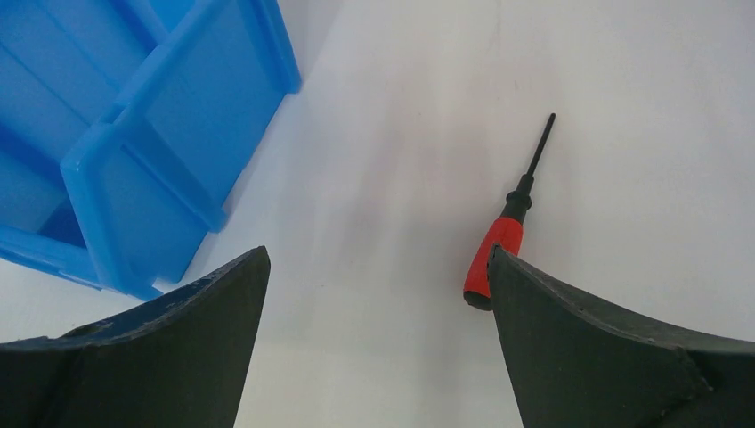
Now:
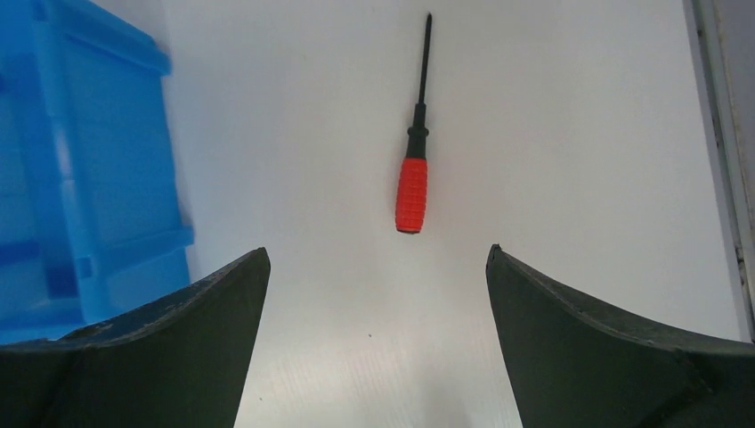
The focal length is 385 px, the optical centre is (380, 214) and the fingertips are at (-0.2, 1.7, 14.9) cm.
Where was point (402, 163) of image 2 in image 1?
[491, 225]
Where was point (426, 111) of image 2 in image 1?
[533, 184]
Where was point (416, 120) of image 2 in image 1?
[520, 186]
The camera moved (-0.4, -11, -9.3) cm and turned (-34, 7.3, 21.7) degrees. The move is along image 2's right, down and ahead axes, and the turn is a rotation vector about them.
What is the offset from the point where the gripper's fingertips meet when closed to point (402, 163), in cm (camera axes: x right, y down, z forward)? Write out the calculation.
Match in image 1: (491, 225)
Lens distortion: small
Without the rotation = (491, 225) rotated by (34, -7.3, -21.7) degrees = (403, -65)
Parallax in y = -65 - 163 = -228 px
Pixels from centre = -65 - 214 = -279 px
Depth = (focal length * move down - pixels from centre * move ahead) / parallax = (385 * (-11) - (-279) * (-9.3)) / (-228) = (-4235 - 2594.7) / (-228) = -6829.7 / (-228) = 30.0 cm
Right of the camera = (x - centre x) * depth / focal length = (402 - 380) * 30.0 / 385 = 1.7 cm
Down from the camera = (y - centre y) * depth / focal length = (163 - 214) * 30.0 / 385 = -4.0 cm
From the fingertips = (right, down, depth) - fingertips = (1.7, -4.0, 30.0) - (-0.2, 1.7, 14.9) = (1.9, -5.7, 15.1) cm
Is that point where the fingertips would close? no
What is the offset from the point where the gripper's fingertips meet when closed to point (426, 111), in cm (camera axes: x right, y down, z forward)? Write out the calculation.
Match in image 1: (533, 184)
Lens distortion: small
Without the rotation = (533, 184) rotated by (34, -7.3, -21.7) degrees = (438, -146)
Parallax in y = -146 - 111 = -257 px
Pixels from centre = -146 - 214 = -360 px
Depth = (focal length * move down - pixels from centre * move ahead) / parallax = (385 * (-11) - (-360) * (-9.3)) / (-257) = (-4235 - 3348) / (-257) = -7583 / (-257) = 29.5 cm
Right of the camera = (x - centre x) * depth / focal length = (426 - 380) * 29.5 / 385 = 3.5 cm
Down from the camera = (y - centre y) * depth / focal length = (111 - 214) * 29.5 / 385 = -7.9 cm
From the fingertips = (right, down, depth) - fingertips = (3.5, -7.9, 29.5) - (-0.2, 1.7, 14.9) = (3.7, -9.6, 14.6) cm
Is that point where the fingertips would close? no
